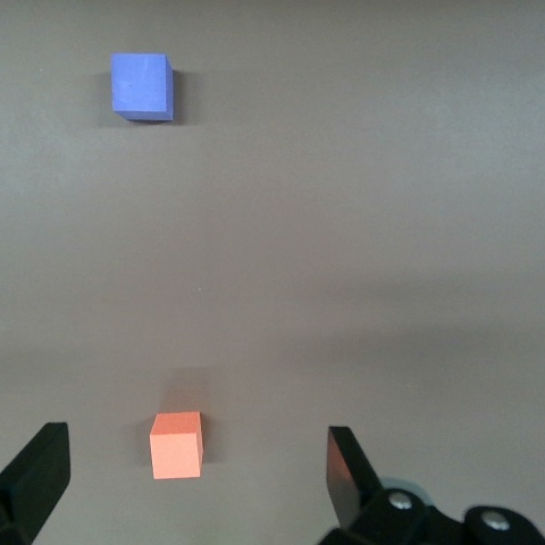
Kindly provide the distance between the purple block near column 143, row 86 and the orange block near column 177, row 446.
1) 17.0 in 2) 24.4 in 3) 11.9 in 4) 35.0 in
1
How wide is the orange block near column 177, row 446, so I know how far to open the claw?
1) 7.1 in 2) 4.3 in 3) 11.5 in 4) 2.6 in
4
